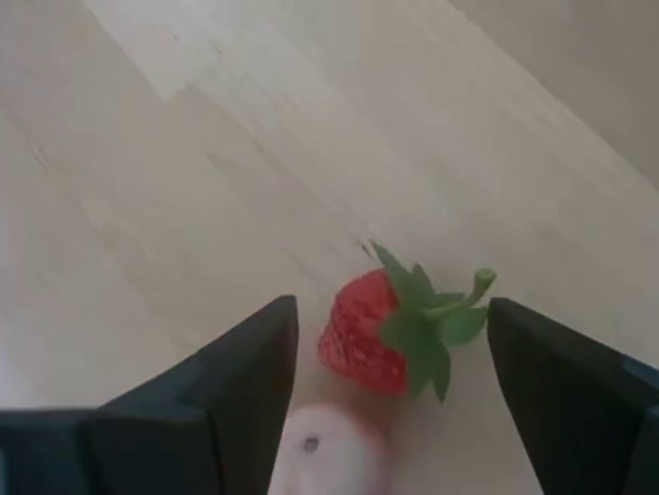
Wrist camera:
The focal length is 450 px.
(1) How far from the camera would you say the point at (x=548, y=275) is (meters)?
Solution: 0.123 meters
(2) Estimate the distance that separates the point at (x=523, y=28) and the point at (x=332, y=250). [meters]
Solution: 0.093 meters
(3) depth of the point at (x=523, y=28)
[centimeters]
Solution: 13.7 centimeters
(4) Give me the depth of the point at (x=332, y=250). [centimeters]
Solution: 13.9 centimeters
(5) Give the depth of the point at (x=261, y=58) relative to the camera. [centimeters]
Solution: 15.6 centimeters
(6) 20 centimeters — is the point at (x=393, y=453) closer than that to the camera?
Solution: Yes
